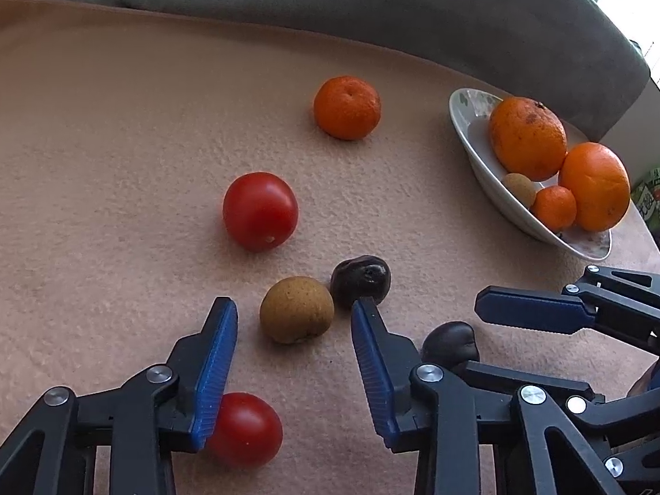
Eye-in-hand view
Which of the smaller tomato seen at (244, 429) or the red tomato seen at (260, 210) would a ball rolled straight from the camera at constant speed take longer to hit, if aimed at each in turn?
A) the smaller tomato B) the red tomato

B

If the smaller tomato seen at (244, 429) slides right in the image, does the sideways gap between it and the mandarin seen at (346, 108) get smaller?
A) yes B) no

A

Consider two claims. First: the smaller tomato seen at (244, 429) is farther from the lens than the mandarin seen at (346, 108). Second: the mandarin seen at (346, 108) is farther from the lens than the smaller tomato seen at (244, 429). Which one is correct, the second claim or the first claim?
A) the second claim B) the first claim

A

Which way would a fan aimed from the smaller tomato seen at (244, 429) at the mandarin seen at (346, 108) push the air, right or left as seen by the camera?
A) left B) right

B

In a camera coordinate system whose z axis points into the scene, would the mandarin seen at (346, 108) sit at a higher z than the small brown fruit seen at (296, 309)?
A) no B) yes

B

